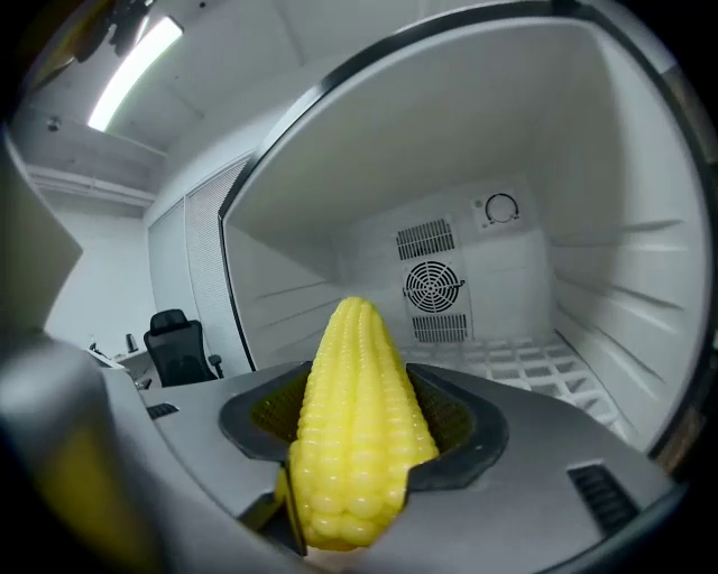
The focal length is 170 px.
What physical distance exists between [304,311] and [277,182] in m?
0.189

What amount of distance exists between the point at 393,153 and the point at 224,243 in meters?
0.218

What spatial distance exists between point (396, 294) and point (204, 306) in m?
1.938

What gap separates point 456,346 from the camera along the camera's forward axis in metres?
0.214

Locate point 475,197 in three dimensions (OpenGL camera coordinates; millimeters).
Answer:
(152, 113, -187)

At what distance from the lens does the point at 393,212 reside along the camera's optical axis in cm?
24.7

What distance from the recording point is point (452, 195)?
0.654ft

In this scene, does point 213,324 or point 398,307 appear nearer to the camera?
point 398,307

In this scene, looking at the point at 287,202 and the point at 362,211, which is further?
the point at 362,211

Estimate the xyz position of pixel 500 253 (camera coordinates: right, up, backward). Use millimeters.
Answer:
(182, 37, -182)

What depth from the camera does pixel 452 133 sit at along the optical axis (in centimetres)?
10.0

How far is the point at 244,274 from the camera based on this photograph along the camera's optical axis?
193mm

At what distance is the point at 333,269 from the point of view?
32.4 cm

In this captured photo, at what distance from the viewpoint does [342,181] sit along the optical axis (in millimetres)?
155

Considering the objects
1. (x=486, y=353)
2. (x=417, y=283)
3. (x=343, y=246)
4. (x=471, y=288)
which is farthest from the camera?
(x=343, y=246)

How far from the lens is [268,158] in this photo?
0.336ft

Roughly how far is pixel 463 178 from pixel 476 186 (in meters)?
0.023

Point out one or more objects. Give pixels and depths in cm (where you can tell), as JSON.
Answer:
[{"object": "fan grille", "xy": [432, 286], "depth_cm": 23.7}, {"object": "corn", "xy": [357, 427]}]
